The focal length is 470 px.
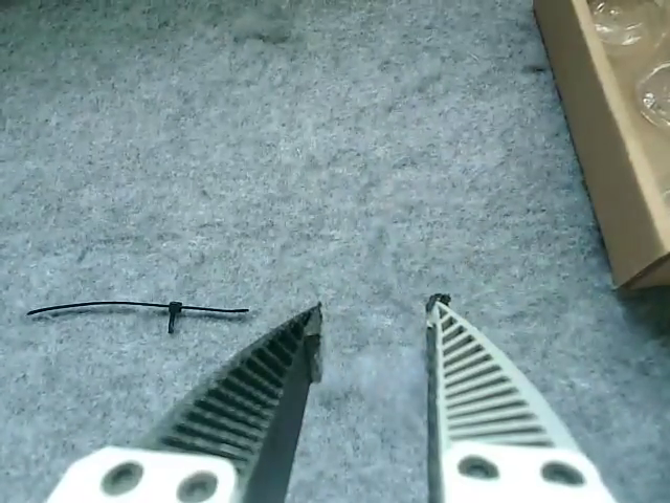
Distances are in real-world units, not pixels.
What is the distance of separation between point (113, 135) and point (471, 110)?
0.612 feet

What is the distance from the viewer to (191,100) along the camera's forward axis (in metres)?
0.26

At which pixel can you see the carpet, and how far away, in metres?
[210,157], 0.239 metres

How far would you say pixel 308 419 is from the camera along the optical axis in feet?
0.61

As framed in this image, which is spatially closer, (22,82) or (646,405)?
(646,405)

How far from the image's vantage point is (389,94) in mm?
232

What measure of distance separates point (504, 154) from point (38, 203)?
235mm

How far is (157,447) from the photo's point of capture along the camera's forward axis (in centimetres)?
8.1

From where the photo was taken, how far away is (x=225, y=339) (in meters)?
0.20

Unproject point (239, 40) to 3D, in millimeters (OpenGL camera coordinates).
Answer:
(-53, 117, -263)

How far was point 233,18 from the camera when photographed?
26.9 centimetres

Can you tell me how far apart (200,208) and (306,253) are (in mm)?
60

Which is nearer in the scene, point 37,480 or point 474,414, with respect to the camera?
point 474,414

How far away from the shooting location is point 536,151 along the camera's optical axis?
0.683ft

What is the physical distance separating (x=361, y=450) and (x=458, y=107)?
0.16 meters

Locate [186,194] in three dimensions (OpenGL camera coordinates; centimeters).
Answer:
(-7.3, 2.8, -23.4)

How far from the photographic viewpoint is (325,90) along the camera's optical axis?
24.0 cm

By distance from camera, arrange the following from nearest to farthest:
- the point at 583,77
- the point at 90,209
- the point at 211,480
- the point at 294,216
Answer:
the point at 211,480 → the point at 583,77 → the point at 294,216 → the point at 90,209
